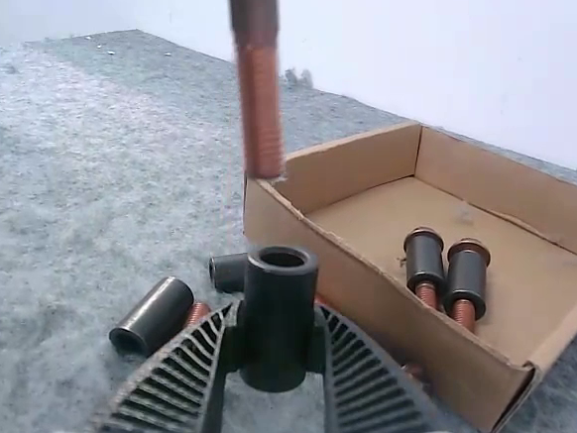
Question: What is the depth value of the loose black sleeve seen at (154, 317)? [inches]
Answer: 7.0 in or so.

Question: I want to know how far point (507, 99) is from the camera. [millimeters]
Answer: Point (507, 99) sits about 391 mm away.

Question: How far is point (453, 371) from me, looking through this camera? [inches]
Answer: Roughly 6.2 in from the viewpoint.

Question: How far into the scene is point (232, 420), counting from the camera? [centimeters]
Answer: Close to 15.5 cm.

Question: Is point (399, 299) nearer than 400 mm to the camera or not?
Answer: yes

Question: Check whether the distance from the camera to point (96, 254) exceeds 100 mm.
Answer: yes

